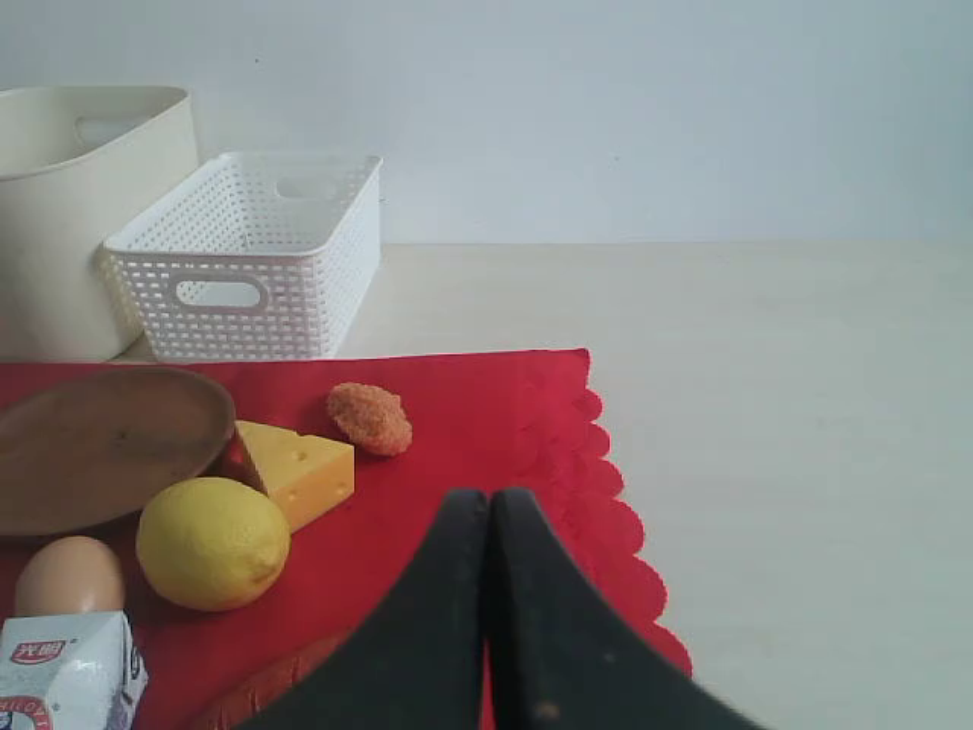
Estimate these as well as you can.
**If a pan meant to centre the egg at (x=72, y=577) went the right way but far too far, which edge of the view would the egg at (x=72, y=577) drift toward, left or right?
Options: right | left**
right

**Which direction should the egg at (x=72, y=577) be nudged, left or right, to bring it sideways toward the yellow cheese wedge in the picture?
Options: left | right**
right

**Ignoring the half of the frame that the yellow cheese wedge is missing from, which half remains to look at, right or left?
Options: left | right**
left

